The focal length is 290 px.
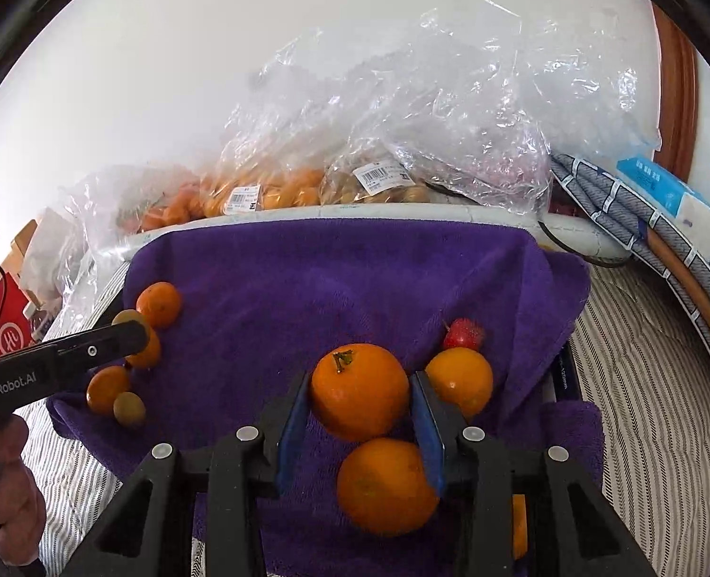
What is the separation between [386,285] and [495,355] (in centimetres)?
8.4

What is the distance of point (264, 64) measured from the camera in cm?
27.5

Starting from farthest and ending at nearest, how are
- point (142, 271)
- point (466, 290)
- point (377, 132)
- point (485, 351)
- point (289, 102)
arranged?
point (289, 102) → point (377, 132) → point (142, 271) → point (466, 290) → point (485, 351)

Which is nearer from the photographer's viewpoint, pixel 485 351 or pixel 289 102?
pixel 485 351

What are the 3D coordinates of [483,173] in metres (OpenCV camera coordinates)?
(0.106, -0.097, 0.211)

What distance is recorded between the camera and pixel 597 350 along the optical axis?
0.453ft

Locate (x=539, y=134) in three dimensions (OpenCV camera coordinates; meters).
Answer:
(0.139, -0.120, 0.167)

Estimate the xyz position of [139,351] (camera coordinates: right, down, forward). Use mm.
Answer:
(-121, 33, 128)

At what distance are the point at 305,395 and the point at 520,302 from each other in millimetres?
128

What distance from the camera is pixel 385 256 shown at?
0.205 metres

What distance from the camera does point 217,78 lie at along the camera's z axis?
0.288m

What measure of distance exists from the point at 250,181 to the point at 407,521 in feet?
1.147

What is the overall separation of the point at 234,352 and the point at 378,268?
0.113 metres

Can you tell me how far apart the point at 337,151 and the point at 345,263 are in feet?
0.524

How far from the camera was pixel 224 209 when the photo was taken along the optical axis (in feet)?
1.031

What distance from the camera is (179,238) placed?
247mm

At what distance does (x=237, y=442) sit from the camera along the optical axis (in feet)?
0.228

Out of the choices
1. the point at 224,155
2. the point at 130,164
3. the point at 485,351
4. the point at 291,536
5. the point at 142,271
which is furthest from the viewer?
the point at 130,164

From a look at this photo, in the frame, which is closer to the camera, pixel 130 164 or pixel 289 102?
pixel 289 102

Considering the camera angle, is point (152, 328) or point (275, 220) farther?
point (275, 220)

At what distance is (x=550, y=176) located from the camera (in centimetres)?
17.8

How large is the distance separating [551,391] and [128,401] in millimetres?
238

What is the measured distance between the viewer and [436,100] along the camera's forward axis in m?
0.240
